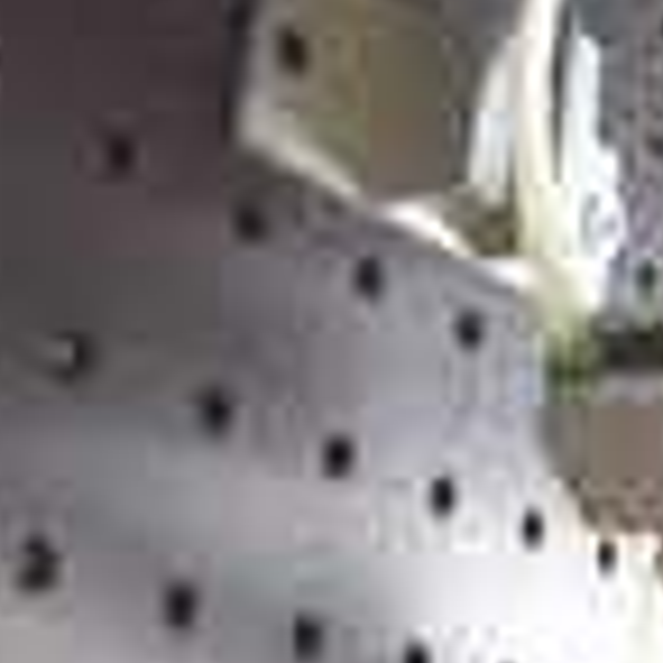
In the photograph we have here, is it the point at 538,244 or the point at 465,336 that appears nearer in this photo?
the point at 538,244

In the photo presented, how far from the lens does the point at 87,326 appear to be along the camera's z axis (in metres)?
0.144

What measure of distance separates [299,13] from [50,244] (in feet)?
0.167

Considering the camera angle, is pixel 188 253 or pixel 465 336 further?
pixel 465 336

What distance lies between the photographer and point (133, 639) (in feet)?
0.484

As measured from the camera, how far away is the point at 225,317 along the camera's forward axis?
15.7 centimetres

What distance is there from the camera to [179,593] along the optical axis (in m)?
0.158

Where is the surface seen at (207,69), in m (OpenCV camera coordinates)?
(-0.020, -0.032, 0.156)

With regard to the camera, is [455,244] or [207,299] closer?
[207,299]

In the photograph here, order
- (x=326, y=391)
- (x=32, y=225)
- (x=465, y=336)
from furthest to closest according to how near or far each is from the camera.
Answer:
(x=465, y=336), (x=326, y=391), (x=32, y=225)

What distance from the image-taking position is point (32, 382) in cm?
14.0

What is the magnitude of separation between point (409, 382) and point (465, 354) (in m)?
0.014

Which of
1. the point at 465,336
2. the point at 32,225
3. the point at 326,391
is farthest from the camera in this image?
the point at 465,336

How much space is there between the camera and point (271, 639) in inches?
6.32

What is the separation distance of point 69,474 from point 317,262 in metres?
0.051

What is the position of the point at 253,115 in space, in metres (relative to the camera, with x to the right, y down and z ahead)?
(-0.013, -0.026, 0.155)

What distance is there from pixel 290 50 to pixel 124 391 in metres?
0.054

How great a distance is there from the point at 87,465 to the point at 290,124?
0.174 ft

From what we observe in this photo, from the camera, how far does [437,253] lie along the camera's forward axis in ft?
0.592

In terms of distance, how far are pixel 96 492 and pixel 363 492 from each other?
0.049 m

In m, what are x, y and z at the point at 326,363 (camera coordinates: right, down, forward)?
(-0.001, 0.004, 0.167)

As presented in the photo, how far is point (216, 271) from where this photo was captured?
15.6 cm

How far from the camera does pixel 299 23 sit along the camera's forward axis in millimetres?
160
